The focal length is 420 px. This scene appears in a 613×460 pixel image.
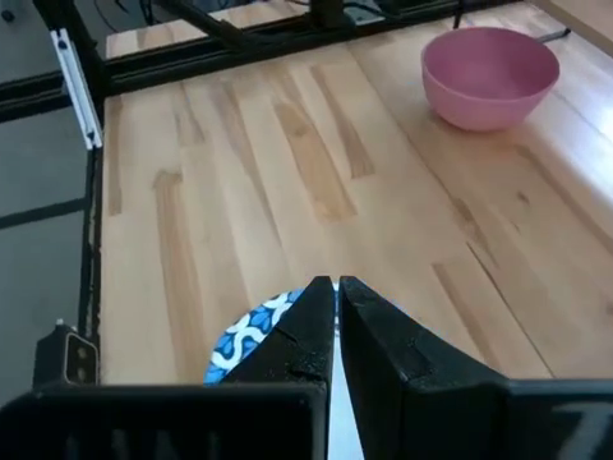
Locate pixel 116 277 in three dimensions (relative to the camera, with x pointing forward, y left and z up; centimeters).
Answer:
(42.0, 19.3, -4.9)

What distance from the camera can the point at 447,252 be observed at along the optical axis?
40.9 centimetres

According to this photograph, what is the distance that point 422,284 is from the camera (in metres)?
0.392

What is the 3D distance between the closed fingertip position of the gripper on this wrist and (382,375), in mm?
40

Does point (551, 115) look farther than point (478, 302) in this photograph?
Yes

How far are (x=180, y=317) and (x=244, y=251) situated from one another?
0.296ft

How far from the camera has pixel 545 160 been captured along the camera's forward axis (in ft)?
1.543

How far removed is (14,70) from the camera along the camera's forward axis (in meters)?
2.223

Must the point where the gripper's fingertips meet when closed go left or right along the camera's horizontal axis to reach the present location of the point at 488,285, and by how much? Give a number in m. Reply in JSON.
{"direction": "right", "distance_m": 0.159}

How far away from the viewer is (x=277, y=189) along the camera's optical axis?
18.68 inches

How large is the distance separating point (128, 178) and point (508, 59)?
491mm

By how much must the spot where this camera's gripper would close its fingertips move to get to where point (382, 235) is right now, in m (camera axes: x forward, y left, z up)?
(0.318, -0.068, 0.013)

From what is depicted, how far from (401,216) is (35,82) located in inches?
22.26

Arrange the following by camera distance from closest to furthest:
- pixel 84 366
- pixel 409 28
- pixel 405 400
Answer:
pixel 405 400, pixel 84 366, pixel 409 28

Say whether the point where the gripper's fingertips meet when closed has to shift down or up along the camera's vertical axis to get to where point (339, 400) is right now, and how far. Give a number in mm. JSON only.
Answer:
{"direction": "down", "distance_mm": 117}

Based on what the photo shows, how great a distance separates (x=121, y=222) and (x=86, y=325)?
0.123 meters

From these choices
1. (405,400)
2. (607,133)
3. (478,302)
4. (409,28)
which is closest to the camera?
(405,400)

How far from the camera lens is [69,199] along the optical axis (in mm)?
1639

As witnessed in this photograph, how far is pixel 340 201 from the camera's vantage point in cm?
45.8

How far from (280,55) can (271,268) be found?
1.242ft

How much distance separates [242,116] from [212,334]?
0.305 metres

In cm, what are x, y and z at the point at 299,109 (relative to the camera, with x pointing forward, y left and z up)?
(55.8, 0.9, 16.2)

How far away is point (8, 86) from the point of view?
1.974 ft

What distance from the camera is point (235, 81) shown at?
1.994 ft

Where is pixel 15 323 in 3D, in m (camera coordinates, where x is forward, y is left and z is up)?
(1.326, 0.939, -0.303)

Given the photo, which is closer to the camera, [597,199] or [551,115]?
[597,199]

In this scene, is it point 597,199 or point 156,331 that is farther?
point 597,199
